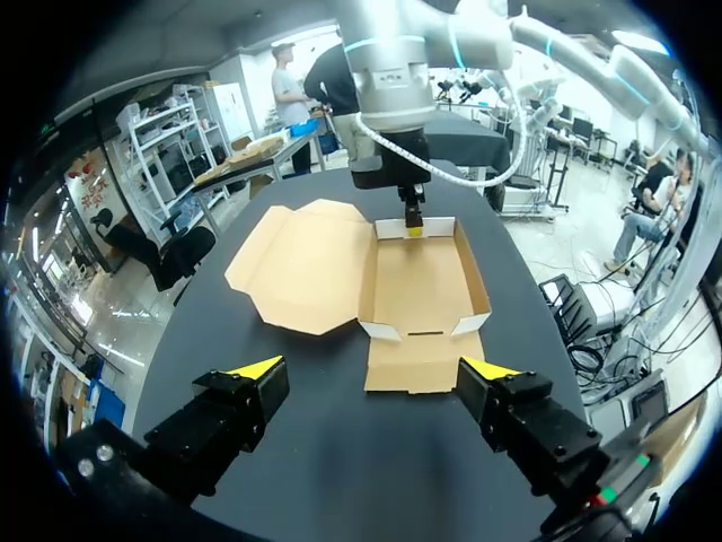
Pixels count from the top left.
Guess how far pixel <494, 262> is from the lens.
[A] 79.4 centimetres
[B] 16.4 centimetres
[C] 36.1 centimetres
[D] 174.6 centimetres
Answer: C
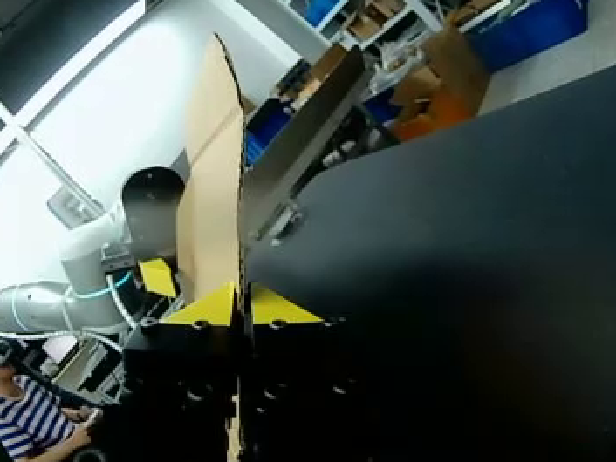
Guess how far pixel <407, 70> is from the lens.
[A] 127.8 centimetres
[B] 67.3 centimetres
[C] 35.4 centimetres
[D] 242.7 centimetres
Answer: D
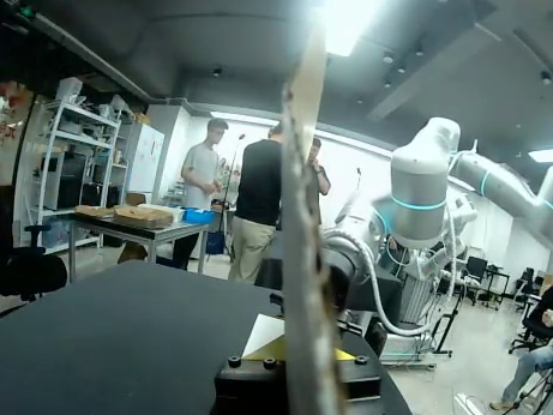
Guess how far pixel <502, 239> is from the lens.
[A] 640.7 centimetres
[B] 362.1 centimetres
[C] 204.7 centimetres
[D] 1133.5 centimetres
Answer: B
